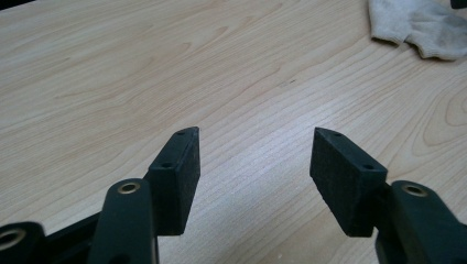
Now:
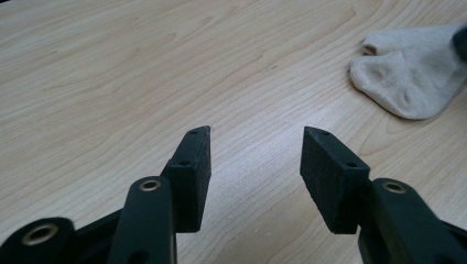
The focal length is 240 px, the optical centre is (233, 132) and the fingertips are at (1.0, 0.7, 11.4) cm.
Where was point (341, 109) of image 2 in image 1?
[364, 128]
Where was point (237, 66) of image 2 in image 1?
[254, 79]
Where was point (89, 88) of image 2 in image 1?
[103, 97]
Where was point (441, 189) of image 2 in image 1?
out of view
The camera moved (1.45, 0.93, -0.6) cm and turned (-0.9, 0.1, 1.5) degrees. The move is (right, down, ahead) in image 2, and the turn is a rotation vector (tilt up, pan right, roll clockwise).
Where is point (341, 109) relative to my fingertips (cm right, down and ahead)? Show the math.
Match in image 1: (364, 128)
Lens distortion: small
With the camera's turn undone = (364, 128) rotated by (0.9, -0.1, -1.5) degrees = (363, 121)
Disparity in x = 363 − 341 = 22 px
Pixels from centre = 363 − 233 = 130 px
Depth = (focal length × move right − pixels from centre × move ahead) / disparity = (240 × 1.45 − 130 × (-0.6)) / 22 = (348 − (-78)) / 22 = 426 / 22 = 19.4 cm
Right of the camera = (x − centre x) × depth / focal length = (341 − 233) × 19.4 / 240 = 8.7 cm
Down from the camera = (y − centre y) × depth / focal length = (109 − 132) × 19.4 / 240 = -1.9 cm
Offset = (right, down, depth) − fingertips = (8.7, -1.9, 19.4) − (1.0, 0.7, 11.4) = (7.7, -2.6, 8.0) cm
Is that point where the fingertips would close? no
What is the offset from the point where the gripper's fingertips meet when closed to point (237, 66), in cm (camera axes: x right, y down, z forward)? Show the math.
Match in image 1: (254, 79)
Lens distortion: small
With the camera's turn undone = (254, 79) rotated by (0.9, -0.1, -1.5) degrees = (252, 75)
Disparity in x = 252 − 237 = 15 px
Pixels from centre = 252 − 233 = 19 px
Depth = (focal length × move right − pixels from centre × move ahead) / disparity = (240 × 1.45 − 19 × (-0.6)) / 15 = (348 − (-11.4)) / 15 = 359.4 / 15 = 24.0 cm
Right of the camera = (x − centre x) × depth / focal length = (237 − 233) × 24.0 / 240 = 0.4 cm
Down from the camera = (y − centre y) × depth / focal length = (66 − 132) × 24.0 / 240 = -6.6 cm
Offset = (right, down, depth) − fingertips = (0.4, -6.6, 24.0) − (1.0, 0.7, 11.4) = (-0.6, -7.3, 12.6) cm
Is that point where the fingertips would close? no
